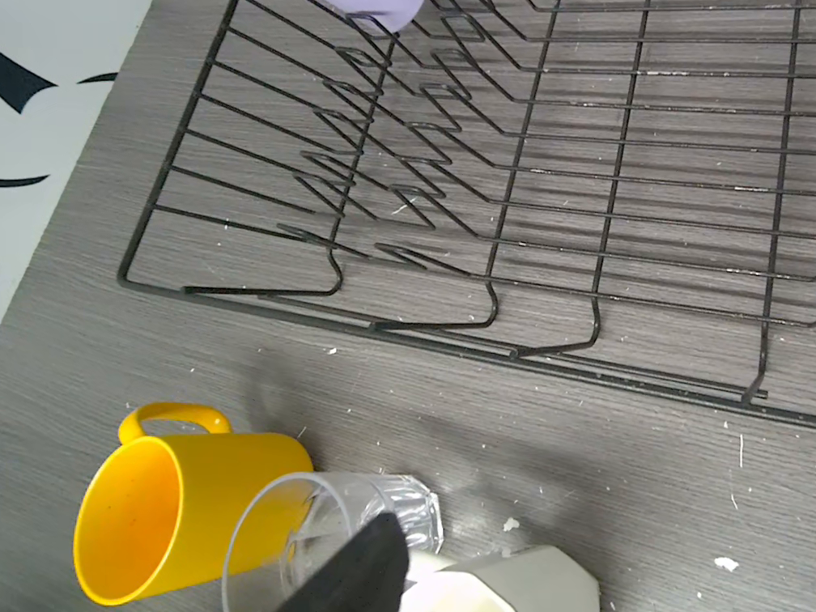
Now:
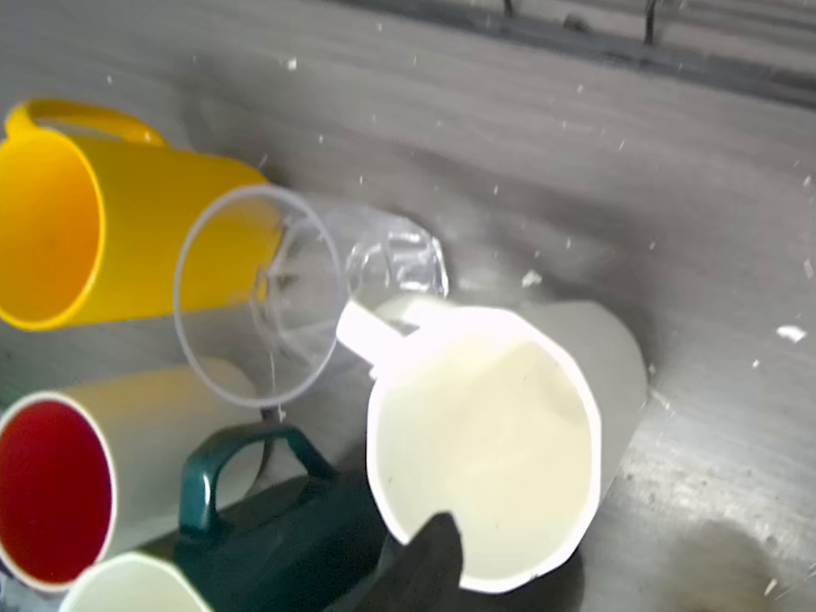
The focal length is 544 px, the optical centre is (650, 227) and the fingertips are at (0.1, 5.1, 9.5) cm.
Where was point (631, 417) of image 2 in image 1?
out of view
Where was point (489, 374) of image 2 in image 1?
out of view
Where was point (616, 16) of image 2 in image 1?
[573, 302]
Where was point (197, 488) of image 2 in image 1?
out of view
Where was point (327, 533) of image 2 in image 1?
out of view
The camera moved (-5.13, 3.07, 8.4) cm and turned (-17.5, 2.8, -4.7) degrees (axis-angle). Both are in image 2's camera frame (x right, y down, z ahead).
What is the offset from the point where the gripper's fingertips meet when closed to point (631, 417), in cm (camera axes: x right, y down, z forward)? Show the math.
Same point in image 1: out of view, so can't triangulate
Depth ≈ 21.6 cm
Right of the camera ≈ -0.7 cm
Down from the camera ≈ 7.0 cm
Offset = (right, down, depth) − fingertips = (-0.7, 7.0, 21.6) − (0.1, 5.1, 9.5) = (-0.8, 1.9, 12.1) cm
Between the fingers? no
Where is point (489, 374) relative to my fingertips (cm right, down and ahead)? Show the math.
Same point in image 1: out of view, so can't triangulate
Depth ≈ 22.5 cm
Right of the camera ≈ -6.7 cm
Down from the camera ≈ 5.6 cm
Offset = (right, down, depth) − fingertips = (-6.7, 5.6, 22.5) − (0.1, 5.1, 9.5) = (-6.8, 0.5, 13.0) cm
Between the fingers? no
